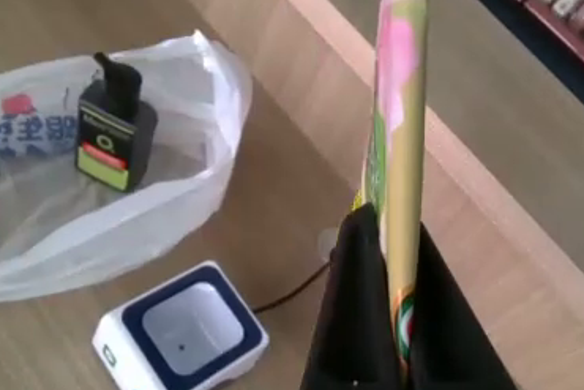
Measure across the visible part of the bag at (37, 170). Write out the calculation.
Physical span ≈ 20.0 cm
Endpoints: (18, 69), (61, 291)
Apparent span = √((61 − 18)² + (291 − 69)²) = 226 px
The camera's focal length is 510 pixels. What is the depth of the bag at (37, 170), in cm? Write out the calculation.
Depth = focal length × physical span / apparent span = 510 × 20.0 / 226 = 45.1 cm
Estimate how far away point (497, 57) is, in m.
0.38
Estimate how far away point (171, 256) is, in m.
0.51
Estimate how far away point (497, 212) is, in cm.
31.3
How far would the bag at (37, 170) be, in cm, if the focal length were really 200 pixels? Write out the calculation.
Depth = focal length × physical span / apparent span = 200 × 20.0 / 226 = 17.7 cm
